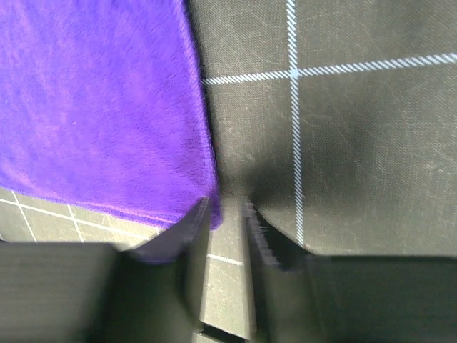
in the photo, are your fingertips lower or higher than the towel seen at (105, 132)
lower
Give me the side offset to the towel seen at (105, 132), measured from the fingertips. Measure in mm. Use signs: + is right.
-76
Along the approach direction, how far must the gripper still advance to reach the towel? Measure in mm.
50
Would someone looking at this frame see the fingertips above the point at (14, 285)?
yes
